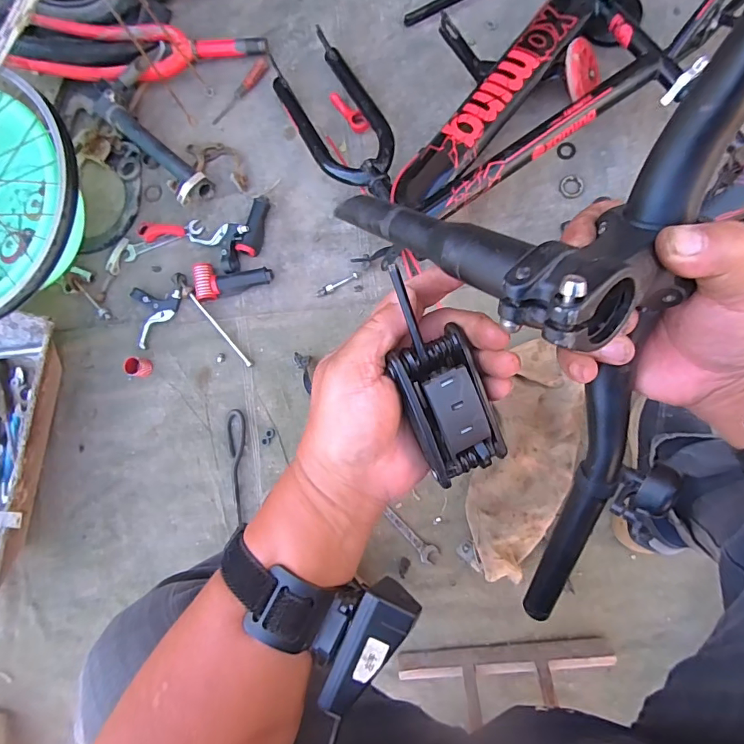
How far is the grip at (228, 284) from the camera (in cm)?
77.8
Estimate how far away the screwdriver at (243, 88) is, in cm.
80.1
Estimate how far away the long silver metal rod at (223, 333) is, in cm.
78.6
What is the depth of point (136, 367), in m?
0.771
